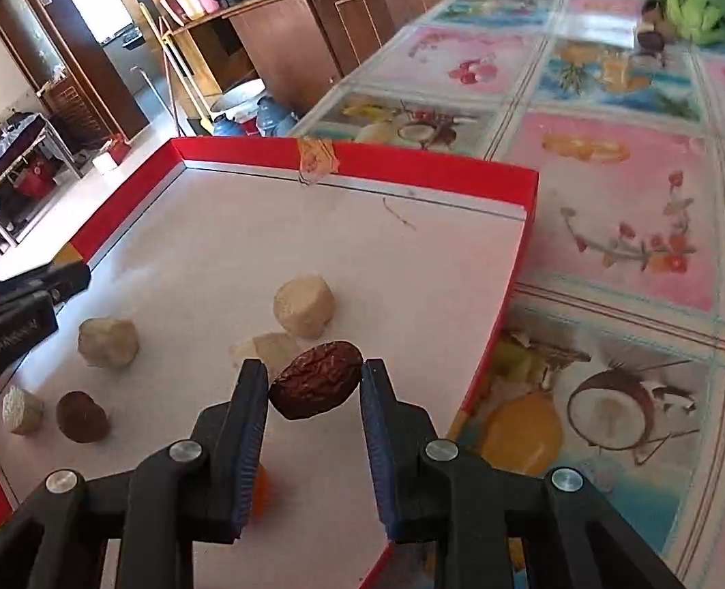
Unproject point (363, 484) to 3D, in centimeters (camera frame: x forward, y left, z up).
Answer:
(13.1, -0.2, -6.4)

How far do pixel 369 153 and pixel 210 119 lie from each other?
2009mm

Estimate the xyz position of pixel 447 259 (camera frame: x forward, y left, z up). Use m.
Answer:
(0.182, -0.037, 0.015)

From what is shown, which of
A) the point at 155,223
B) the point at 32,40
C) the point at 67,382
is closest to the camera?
the point at 67,382

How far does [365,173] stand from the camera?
0.22m

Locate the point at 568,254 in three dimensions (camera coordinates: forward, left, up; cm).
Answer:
(17.0, -9.2, 1.6)

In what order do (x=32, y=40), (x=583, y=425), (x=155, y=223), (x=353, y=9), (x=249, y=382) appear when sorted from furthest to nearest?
1. (x=32, y=40)
2. (x=353, y=9)
3. (x=155, y=223)
4. (x=583, y=425)
5. (x=249, y=382)

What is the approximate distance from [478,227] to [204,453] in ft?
0.50

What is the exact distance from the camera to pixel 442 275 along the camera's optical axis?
0.18 metres

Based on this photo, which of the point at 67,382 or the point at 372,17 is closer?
the point at 67,382

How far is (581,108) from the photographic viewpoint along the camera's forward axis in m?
0.23

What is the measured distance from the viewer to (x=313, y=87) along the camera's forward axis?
1461mm

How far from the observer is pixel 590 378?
5.32 inches

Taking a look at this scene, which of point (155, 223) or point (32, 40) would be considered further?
point (32, 40)

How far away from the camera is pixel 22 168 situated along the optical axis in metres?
2.76

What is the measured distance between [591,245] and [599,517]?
137 mm

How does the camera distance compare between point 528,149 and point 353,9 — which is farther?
point 353,9

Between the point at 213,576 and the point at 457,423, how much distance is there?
10.0cm

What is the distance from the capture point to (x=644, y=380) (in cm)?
12.6

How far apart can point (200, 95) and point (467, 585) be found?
2183 millimetres

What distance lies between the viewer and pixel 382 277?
18.5cm

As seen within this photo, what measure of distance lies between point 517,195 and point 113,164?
325.3 cm

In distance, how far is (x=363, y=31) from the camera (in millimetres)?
1248
